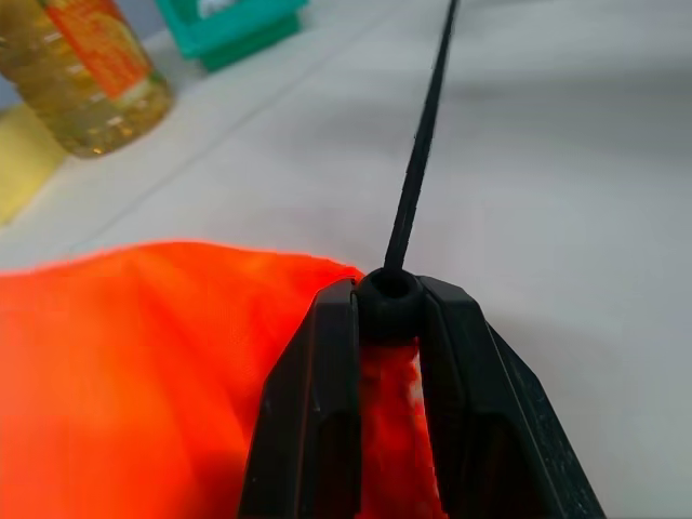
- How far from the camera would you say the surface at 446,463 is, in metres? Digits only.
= 0.070
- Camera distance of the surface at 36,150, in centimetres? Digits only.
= 33.4
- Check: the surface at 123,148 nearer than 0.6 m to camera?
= yes
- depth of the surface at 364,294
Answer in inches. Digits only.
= 3.5
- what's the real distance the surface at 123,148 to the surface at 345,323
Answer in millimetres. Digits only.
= 329
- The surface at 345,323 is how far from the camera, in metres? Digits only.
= 0.075
